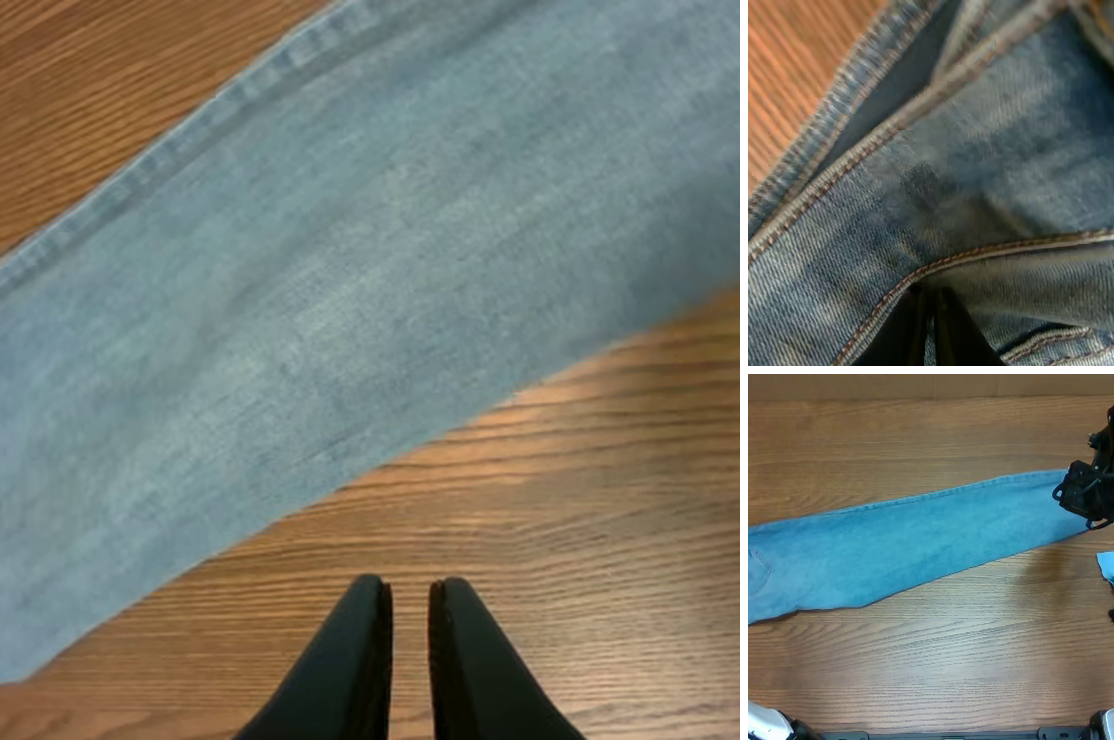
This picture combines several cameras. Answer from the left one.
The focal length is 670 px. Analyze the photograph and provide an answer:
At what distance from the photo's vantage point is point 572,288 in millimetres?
263

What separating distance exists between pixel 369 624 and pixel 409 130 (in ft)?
0.780

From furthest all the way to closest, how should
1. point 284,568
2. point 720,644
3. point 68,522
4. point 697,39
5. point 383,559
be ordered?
point 68,522 → point 284,568 → point 383,559 → point 720,644 → point 697,39

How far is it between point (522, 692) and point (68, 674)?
44.7 cm

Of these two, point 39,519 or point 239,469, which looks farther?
point 39,519

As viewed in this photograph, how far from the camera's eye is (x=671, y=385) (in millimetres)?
255

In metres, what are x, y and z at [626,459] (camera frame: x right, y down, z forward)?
(0.105, 0.037, 0.268)

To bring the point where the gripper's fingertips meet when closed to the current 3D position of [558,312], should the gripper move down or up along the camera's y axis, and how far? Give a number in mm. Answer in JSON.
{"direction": "up", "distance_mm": 57}

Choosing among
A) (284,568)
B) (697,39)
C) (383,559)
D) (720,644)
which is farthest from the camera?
(284,568)

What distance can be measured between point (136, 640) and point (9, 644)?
109 mm

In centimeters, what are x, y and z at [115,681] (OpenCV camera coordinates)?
(-15.3, 18.8, 41.0)

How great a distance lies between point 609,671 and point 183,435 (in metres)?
0.234

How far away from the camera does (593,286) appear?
26.0 cm

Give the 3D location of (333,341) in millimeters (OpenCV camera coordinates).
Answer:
(-16, -13, 309)

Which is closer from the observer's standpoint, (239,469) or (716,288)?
(716,288)

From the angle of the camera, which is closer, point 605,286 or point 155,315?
point 605,286

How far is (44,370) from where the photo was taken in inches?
15.05

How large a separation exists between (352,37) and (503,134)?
0.252 feet

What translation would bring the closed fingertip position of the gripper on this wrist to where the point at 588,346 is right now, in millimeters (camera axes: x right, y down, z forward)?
(83, -44, 170)

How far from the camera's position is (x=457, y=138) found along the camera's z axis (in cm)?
26.9

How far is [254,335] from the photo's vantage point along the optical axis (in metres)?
0.325

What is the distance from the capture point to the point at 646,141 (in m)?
0.242

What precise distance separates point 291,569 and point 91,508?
0.129 m

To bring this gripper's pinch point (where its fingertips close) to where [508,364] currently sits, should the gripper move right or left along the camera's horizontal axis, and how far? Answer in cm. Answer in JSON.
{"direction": "right", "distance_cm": 5.4}

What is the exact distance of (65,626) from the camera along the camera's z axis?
1.371 feet

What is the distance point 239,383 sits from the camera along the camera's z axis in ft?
1.094

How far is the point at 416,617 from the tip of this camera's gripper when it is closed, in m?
0.242
